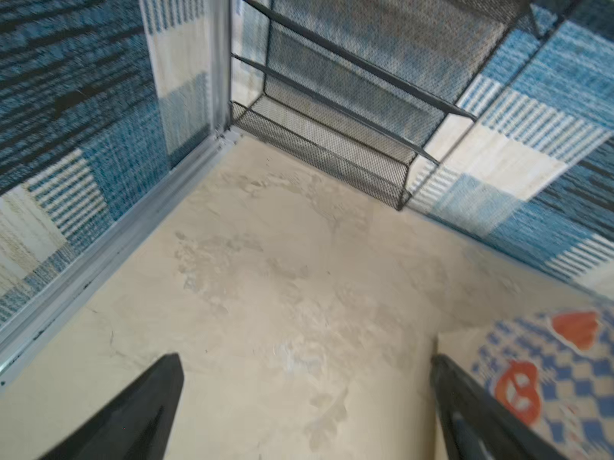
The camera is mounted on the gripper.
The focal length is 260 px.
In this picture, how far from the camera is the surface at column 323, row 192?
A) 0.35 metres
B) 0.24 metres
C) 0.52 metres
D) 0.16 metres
C

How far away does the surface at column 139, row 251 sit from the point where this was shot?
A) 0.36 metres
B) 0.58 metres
A

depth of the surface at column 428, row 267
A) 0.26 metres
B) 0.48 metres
B

